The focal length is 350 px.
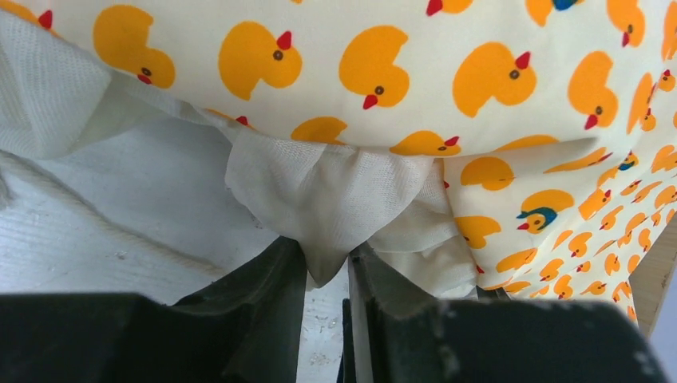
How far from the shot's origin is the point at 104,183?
0.613ft

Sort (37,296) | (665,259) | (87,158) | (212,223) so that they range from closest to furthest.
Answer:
(37,296) < (87,158) < (212,223) < (665,259)

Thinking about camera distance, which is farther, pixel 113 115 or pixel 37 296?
pixel 113 115

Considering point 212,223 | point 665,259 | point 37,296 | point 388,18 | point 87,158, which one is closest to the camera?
point 37,296

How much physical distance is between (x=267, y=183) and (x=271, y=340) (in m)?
0.045

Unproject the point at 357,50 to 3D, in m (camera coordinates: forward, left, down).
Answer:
(0.069, -0.004, -0.029)

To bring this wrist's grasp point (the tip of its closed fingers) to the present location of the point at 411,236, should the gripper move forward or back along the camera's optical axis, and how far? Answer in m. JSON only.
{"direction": "back", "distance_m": 0.024}

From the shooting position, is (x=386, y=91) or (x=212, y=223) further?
(x=212, y=223)

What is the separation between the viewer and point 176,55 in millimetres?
69

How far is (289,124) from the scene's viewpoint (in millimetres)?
79

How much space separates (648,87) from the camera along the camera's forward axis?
83mm

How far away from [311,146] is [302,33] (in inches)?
1.19

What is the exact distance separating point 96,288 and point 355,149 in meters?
0.185

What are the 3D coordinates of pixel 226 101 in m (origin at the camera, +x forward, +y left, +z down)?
(0.075, 0.024, -0.020)

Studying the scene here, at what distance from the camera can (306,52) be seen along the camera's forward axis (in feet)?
0.227

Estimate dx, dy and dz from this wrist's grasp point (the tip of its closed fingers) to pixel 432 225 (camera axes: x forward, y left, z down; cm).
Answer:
(-2.7, -3.9, -0.6)

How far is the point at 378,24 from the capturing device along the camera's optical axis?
0.220 feet

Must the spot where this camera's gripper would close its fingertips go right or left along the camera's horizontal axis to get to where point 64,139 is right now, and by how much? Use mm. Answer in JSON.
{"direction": "left", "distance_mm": 68}

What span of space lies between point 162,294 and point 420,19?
0.215m

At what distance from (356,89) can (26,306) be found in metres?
0.062

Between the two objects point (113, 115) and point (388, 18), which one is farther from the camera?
point (113, 115)

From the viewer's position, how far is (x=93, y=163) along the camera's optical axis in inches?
7.18

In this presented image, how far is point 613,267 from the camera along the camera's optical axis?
0.202 metres

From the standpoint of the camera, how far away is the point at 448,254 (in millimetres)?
133

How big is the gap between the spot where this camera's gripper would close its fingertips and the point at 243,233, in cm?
10.4

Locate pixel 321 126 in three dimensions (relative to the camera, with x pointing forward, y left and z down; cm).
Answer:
(7.9, 0.3, -1.6)

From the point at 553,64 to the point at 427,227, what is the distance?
6.5cm
